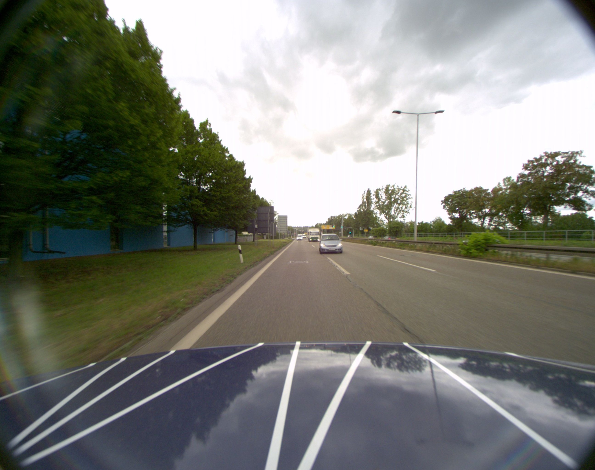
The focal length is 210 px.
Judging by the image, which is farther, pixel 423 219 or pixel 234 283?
pixel 423 219

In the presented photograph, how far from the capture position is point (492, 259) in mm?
9884

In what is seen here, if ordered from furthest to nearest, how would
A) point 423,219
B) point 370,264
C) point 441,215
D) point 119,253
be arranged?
point 423,219, point 441,215, point 119,253, point 370,264

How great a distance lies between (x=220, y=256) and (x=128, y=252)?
10020 millimetres

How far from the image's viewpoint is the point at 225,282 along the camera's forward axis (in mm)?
7334

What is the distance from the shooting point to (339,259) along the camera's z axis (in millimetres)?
13105

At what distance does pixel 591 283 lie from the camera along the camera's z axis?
19.7 feet

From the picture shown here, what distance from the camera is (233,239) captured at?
46.6m

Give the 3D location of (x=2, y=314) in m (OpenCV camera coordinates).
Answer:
(-6.21, 1.62, 4.39)

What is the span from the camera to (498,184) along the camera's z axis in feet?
133

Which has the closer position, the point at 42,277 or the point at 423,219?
the point at 42,277

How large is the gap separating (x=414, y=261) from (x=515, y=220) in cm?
3477

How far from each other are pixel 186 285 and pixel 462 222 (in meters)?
52.5

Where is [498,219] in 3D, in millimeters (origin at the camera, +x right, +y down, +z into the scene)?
(40824, -3669, 42650)

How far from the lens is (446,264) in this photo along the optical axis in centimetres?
999

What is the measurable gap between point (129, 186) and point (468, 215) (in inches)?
2095

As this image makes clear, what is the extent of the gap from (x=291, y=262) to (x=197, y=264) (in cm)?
528

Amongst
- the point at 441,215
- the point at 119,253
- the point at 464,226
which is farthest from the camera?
the point at 441,215

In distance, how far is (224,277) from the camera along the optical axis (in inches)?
328

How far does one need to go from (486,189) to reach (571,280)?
3959cm

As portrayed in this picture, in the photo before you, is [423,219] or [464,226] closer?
[464,226]

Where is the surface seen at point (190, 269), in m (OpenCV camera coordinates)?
(-4.97, 1.48, 9.62)

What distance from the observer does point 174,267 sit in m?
10.4
